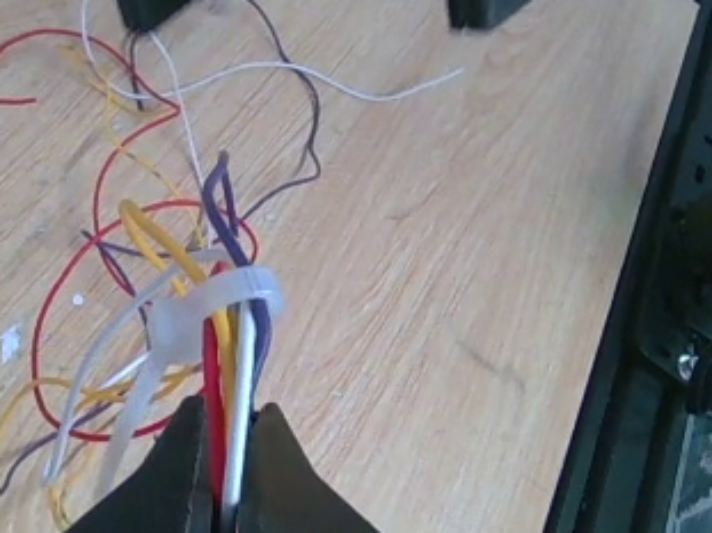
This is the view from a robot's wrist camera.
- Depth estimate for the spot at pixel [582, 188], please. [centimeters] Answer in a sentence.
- The scene depth at the spot at pixel [582, 188] is 55.3 cm.
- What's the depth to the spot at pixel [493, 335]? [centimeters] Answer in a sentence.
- From the lens, the spot at pixel [493, 335] is about 46.6 cm away.
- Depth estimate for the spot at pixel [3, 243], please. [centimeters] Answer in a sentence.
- From the viewpoint of this photo, the spot at pixel [3, 243] is 35.6 cm away.
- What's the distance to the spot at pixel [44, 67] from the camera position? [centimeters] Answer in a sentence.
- The spot at pixel [44, 67] is at a depth of 40.5 cm.
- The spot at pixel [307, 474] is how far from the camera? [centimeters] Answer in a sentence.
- Seen from the camera, the spot at pixel [307, 474] lies at a depth of 10.5 cm.
